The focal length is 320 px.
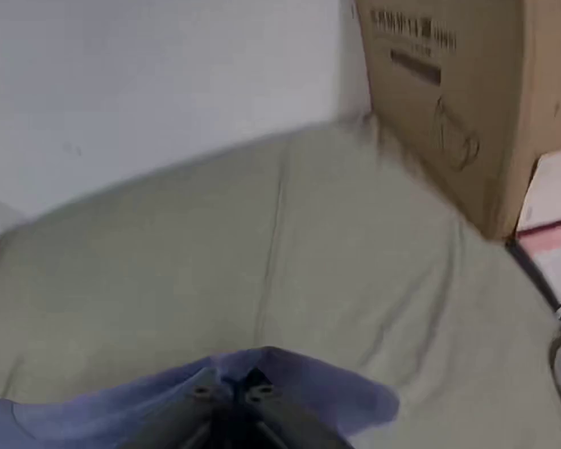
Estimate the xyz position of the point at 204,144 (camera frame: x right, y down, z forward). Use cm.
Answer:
(-22.6, -24.7, 94.7)

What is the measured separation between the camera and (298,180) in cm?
72.8

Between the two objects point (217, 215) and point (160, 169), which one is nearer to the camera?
point (217, 215)

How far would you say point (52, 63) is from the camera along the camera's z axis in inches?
27.30

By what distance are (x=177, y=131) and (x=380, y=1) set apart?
65.8cm

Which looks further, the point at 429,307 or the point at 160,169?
the point at 160,169

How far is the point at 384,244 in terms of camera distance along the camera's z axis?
1.737 feet

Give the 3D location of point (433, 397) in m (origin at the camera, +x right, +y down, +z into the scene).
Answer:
(0.191, 0.200, 0.328)

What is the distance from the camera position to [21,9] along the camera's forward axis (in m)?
0.567

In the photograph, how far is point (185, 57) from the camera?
0.779 m

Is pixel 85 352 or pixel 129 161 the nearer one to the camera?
pixel 85 352

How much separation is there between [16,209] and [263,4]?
1.111 m

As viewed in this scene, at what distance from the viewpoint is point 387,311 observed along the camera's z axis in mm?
433

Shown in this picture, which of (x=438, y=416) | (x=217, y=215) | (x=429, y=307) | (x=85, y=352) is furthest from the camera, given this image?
(x=217, y=215)

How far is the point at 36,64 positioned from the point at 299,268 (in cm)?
91.9

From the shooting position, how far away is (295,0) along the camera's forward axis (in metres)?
0.731

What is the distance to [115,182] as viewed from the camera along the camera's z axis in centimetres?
97.1

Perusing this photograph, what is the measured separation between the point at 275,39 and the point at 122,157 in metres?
0.583

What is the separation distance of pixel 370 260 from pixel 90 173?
0.901m

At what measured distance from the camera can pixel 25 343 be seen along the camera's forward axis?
0.500 metres

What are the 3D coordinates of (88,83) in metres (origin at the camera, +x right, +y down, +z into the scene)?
(-0.533, -0.417, 0.759)

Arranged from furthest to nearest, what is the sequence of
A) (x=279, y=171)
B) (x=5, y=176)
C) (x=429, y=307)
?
(x=5, y=176)
(x=279, y=171)
(x=429, y=307)

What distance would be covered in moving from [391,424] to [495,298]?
0.784ft
